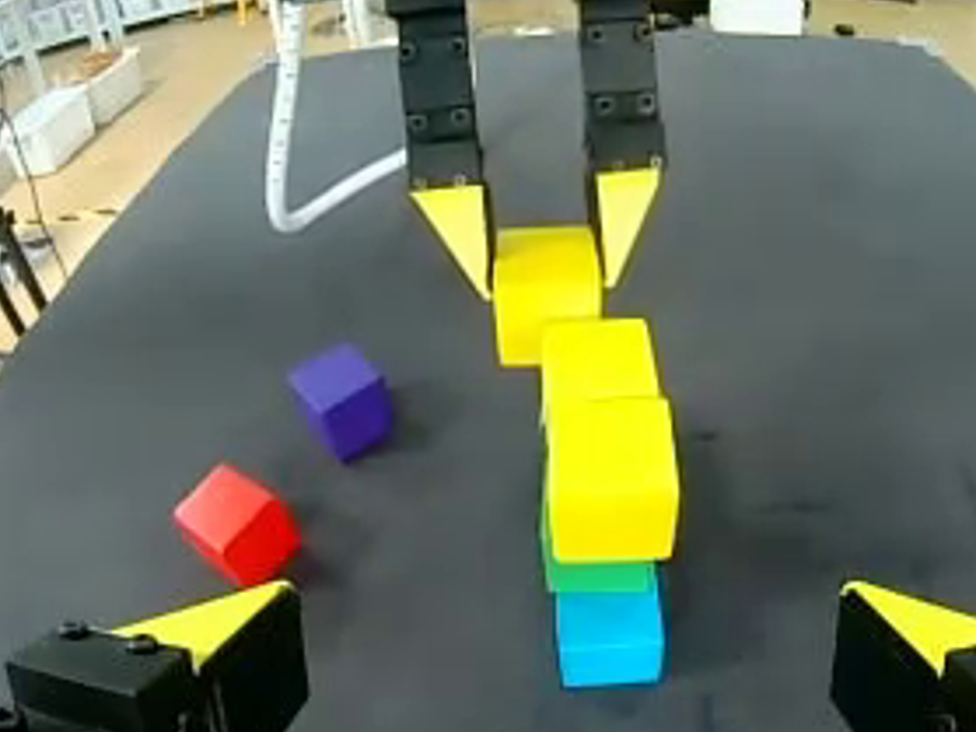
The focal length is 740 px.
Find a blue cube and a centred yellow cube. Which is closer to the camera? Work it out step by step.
Blue cube: pixel (344, 397), depth ≈ 27.2 cm
Centred yellow cube: pixel (617, 485), depth ≈ 16.7 cm
Compare the depths: 16.7 < 27.2
Closer: centred yellow cube
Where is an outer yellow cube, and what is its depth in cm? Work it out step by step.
Location: (592, 358)
Endpoints: (543, 368), (650, 353)
Apparent size = sqrt((650 - 543)^2 + (368 - 353)^2) = 108 px
Actual size ≈ 2.9 cm
Distance = focal length * actual size / apparent size = 740 * 2.9 / 108 = 19.9 cm
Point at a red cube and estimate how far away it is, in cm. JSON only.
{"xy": [236, 520], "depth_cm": 22.8}
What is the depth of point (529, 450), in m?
0.290
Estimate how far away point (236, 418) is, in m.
0.305
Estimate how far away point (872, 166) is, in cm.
45.9
